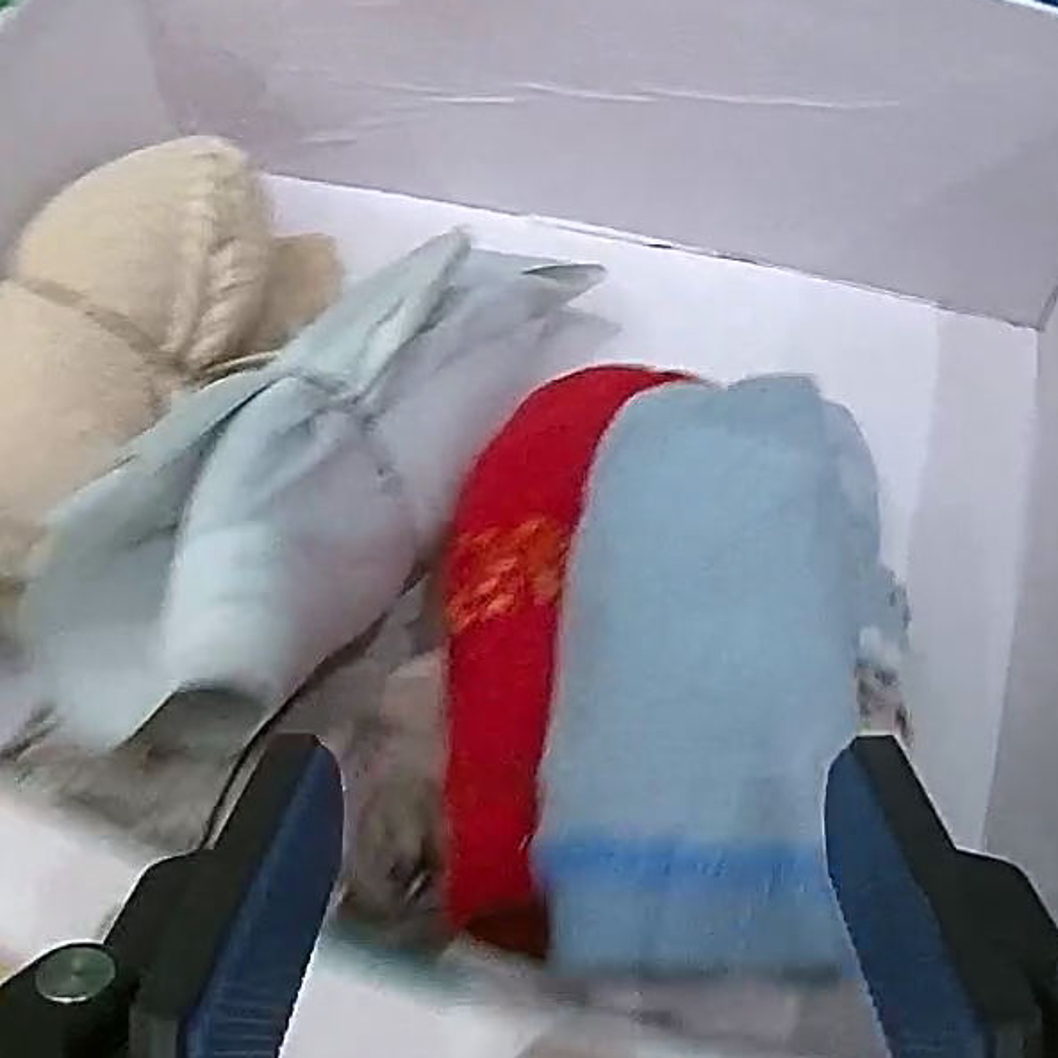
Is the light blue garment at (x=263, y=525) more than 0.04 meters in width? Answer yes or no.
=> Yes
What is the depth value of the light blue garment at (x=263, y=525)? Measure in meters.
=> Roughly 0.199 meters from the viewpoint.
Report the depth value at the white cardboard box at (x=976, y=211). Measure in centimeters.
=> That's 28.0 centimeters.
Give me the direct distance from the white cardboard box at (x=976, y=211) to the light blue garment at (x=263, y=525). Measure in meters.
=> I get 0.202 meters.
